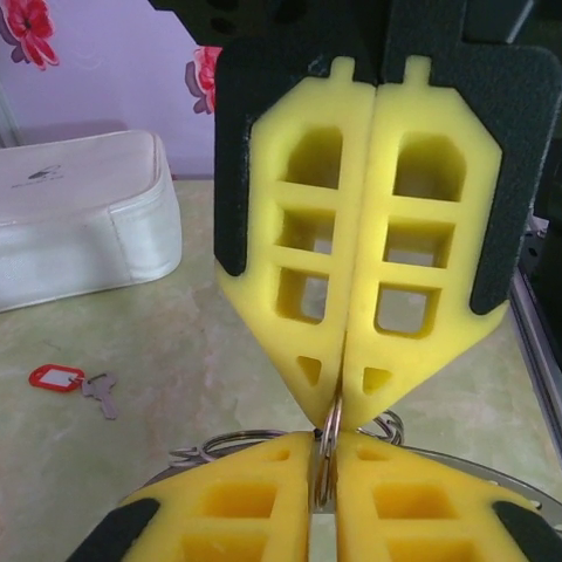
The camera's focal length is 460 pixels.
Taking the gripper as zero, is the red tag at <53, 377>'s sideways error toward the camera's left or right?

Left

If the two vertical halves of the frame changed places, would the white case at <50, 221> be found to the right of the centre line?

Yes

